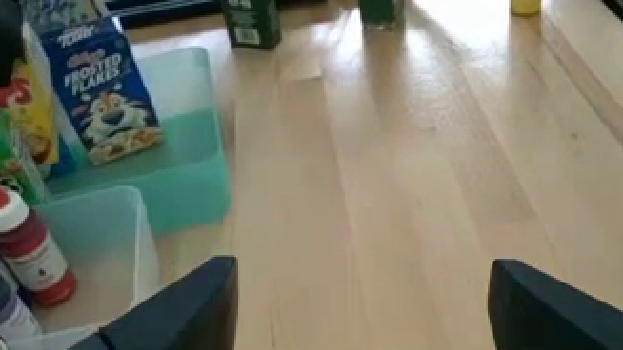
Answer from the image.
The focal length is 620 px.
Which has the lower depth value, the spot at pixel column 145, row 69 or the spot at pixel column 128, row 221? Answer: the spot at pixel column 128, row 221
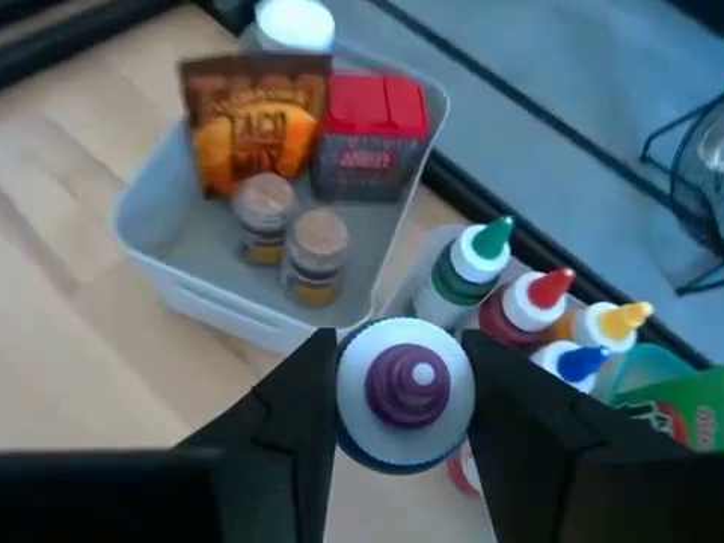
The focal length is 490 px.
Which has the lower depth value, the spot at pixel column 548, row 175 or the spot at pixel column 252, row 314? Answer: the spot at pixel column 252, row 314
